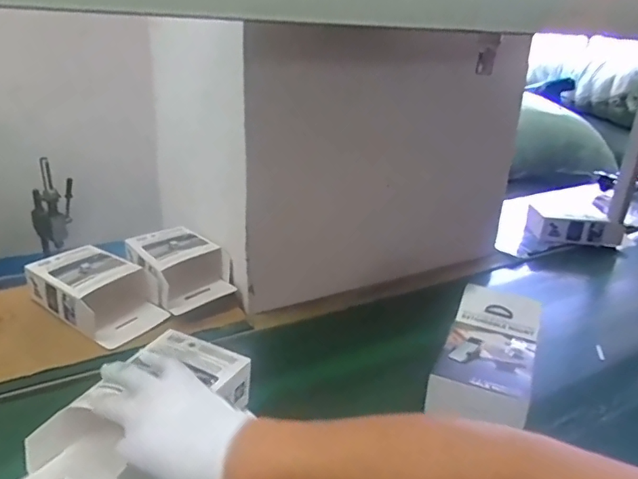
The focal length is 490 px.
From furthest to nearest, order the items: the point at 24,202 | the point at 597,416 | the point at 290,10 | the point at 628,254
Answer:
1. the point at 24,202
2. the point at 628,254
3. the point at 597,416
4. the point at 290,10

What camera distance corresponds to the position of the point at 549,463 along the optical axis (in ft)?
1.18

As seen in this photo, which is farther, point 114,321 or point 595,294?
point 595,294

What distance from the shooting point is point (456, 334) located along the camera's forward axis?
825 millimetres

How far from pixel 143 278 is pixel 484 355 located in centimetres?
63.2

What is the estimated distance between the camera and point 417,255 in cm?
132.8

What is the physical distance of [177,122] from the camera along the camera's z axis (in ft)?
3.28

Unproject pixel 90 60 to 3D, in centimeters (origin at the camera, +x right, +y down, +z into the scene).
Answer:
(-98.1, -76.6, 211.8)

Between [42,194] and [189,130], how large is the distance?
1927mm

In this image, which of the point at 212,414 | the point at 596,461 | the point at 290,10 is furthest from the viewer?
the point at 290,10

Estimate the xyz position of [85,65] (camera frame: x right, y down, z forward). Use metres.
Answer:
(-1.007, -0.748, 2.131)

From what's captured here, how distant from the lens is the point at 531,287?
122.1 cm

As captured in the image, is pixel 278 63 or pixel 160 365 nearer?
pixel 160 365

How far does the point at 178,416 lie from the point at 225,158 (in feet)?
1.91

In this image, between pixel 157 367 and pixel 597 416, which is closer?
pixel 157 367

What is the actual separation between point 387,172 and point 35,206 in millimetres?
2156

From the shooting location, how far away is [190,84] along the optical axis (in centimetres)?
90.8

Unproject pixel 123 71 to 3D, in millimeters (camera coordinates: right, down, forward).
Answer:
(-826, -708, 2088)

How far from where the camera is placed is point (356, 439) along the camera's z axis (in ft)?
1.34

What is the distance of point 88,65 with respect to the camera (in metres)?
2.13

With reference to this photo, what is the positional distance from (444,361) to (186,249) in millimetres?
543

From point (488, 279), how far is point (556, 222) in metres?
0.30

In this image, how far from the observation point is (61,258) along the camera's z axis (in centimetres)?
95.7
